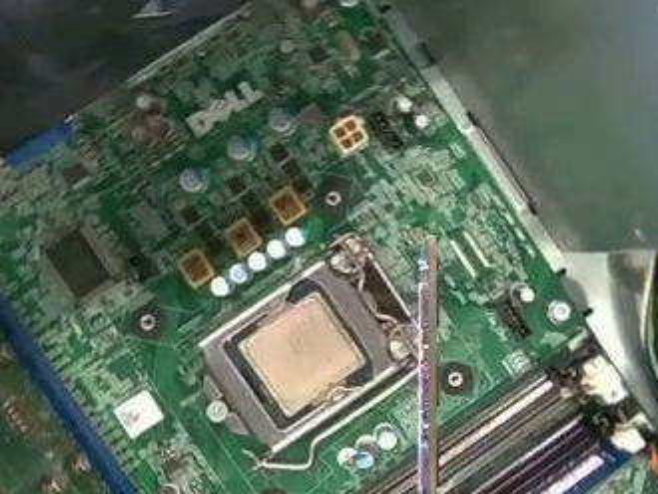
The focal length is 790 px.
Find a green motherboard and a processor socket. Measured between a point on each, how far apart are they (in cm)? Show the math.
Green motherboard: at (180, 277), depth ≈ 26.7 cm
Processor socket: at (318, 347), depth ≈ 26.4 cm
Gap in the image plane ≈ 5.2 cm
Depth gap = 26.7 - 26.4 = 0.3 cm
Total distance = √(gap in the image plane² + depth gap²) = √(5.2² + 0.3²) = 5.2 cm
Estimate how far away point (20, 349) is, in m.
0.251
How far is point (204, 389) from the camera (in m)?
0.264
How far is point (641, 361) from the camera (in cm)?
28.7
